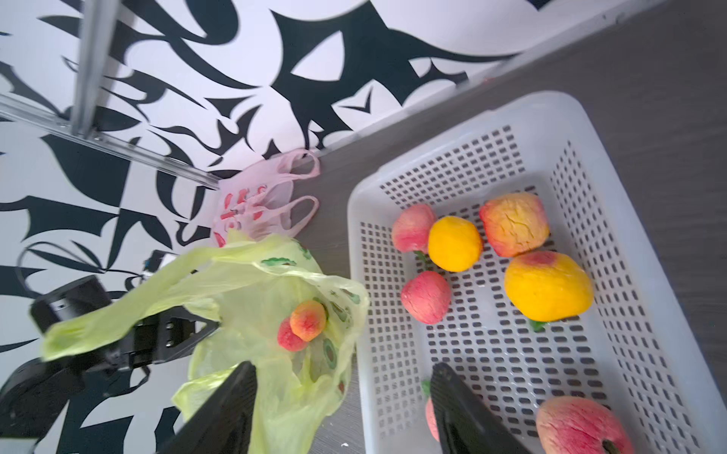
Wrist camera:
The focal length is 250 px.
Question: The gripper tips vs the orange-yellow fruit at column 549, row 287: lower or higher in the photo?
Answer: lower

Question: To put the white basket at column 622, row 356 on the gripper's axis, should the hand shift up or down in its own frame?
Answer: down

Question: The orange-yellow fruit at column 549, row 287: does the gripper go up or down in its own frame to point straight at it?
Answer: down

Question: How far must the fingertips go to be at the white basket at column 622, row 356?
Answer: 27.2 centimetres

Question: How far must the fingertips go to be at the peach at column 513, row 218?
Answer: 24.5 centimetres

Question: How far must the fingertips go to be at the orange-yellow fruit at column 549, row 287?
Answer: 23.0 centimetres

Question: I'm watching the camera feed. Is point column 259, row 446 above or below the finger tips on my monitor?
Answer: below

